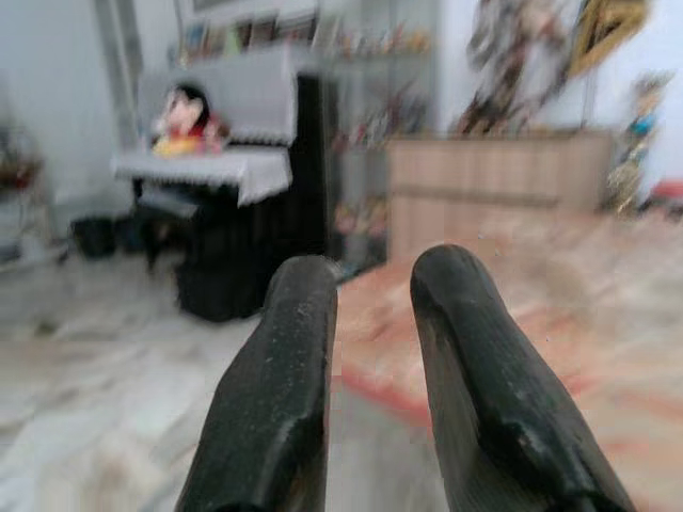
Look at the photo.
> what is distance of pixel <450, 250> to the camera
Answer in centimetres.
10.1cm
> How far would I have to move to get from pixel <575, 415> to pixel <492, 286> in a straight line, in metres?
0.032m
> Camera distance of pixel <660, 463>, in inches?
12.3in
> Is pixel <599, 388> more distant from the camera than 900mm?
No
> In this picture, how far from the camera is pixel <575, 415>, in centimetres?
6.0cm
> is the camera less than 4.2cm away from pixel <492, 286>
No
